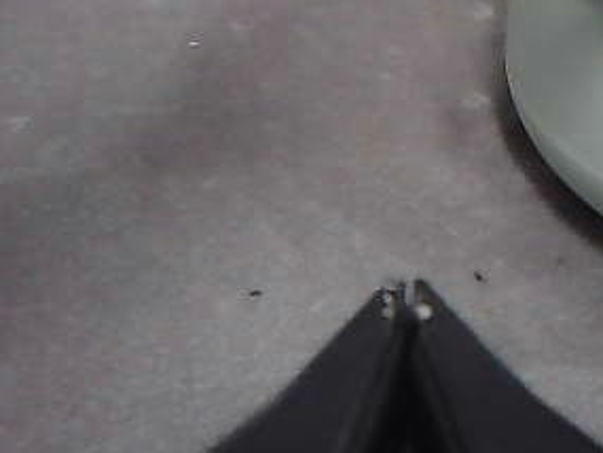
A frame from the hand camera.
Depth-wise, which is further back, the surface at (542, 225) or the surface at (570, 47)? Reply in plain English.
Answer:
My answer is the surface at (542, 225).
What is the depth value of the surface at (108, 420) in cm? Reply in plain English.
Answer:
That's 28.5 centimeters.
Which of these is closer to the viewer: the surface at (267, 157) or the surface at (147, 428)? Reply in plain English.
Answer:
Should be the surface at (147, 428).
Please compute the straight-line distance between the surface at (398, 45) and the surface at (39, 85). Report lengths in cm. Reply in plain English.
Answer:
That's roughly 16.4 centimeters.
